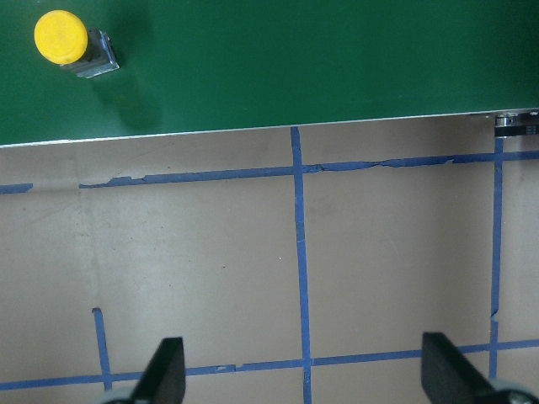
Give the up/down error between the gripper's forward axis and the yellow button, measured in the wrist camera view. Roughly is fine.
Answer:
7 inches up.
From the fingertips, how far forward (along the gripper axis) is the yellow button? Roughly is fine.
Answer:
6 inches.
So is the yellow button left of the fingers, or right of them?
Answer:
Left.
